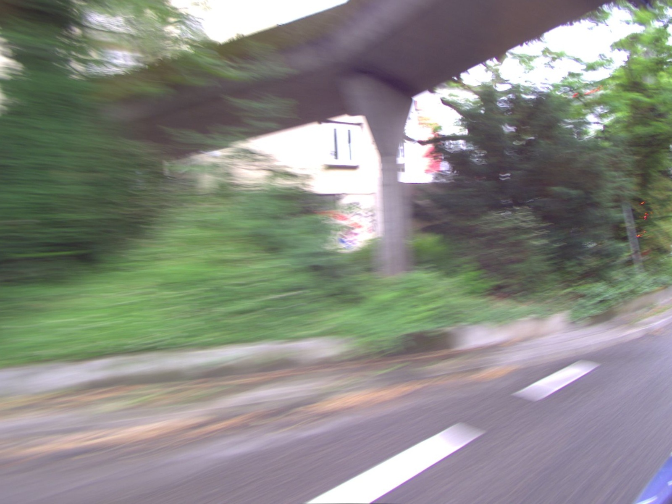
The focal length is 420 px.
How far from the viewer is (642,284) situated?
9.53 m

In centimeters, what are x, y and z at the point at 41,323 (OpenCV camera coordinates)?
(-267, 62, 389)

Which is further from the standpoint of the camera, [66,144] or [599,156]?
[599,156]

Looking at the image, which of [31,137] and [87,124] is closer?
[31,137]

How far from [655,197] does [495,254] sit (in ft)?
17.2

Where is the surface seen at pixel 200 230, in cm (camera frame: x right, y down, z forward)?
(-186, -29, 577)

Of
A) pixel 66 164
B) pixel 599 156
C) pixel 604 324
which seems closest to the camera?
pixel 66 164

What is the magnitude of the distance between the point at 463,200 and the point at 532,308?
2548mm

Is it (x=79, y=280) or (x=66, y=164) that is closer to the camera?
(x=66, y=164)

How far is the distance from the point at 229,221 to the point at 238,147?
4.57 ft

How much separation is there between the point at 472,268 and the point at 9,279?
269 inches

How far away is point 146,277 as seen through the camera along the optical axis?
476 centimetres

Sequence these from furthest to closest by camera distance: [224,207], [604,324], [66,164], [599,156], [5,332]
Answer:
[599,156] > [604,324] > [224,207] > [66,164] > [5,332]

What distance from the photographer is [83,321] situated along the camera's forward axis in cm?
410

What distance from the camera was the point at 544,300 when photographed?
7.54 metres

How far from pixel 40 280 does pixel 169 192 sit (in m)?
3.01

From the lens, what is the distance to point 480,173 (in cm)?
886

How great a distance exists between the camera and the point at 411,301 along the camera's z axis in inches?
214

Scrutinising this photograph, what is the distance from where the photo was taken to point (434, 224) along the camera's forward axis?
989 cm

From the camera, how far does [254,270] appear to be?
15.8 feet

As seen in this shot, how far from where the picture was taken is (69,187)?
176 inches

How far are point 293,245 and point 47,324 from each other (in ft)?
8.92

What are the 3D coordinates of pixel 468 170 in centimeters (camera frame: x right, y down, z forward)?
(286, -170, 889)
